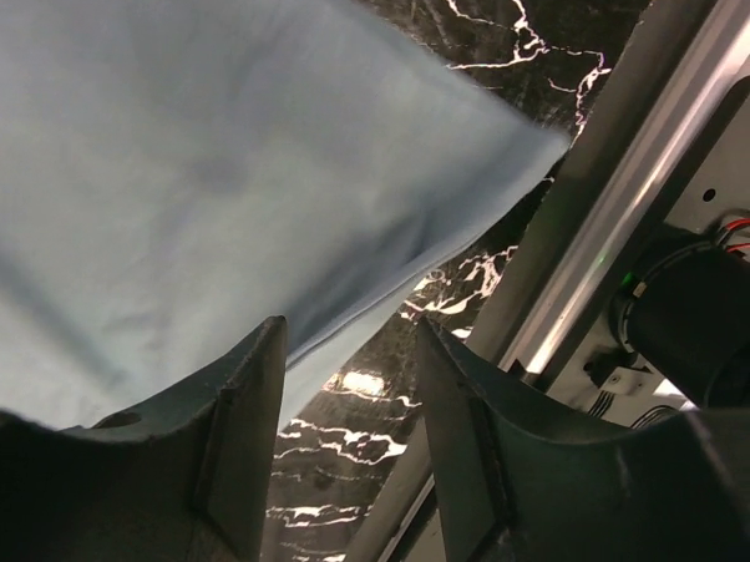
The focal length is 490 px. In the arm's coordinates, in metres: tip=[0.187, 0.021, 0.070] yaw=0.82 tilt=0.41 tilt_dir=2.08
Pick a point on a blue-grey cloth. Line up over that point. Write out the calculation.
Blue-grey cloth: pixel (203, 150)
Going straight down, the gripper lands at: (331, 243)
Offset right in the picture ≈ -0.047 m
Offset up in the picture ≈ 0.043 m
Picture right, in the arm's axes = (cos(yaw), sin(yaw)) = (cos(0.82), sin(0.82)) = (0.682, 0.731)
Picture up, in the arm's axes = (-sin(yaw), cos(yaw)) = (-0.731, 0.682)
Move = offset right * picture right + offset up * picture up = -0.047 * (0.682, 0.731) + 0.043 * (-0.731, 0.682) = (-0.063, -0.005) m
Goal = tip + move = (0.187, 0.021) + (-0.063, -0.005) = (0.124, 0.016) m
Length of the move = sqrt((-0.063)^2 + (-0.005)^2) = 0.063 m
Lined up before the move (within 0.02 m)? 0.063 >= 0.02, so no
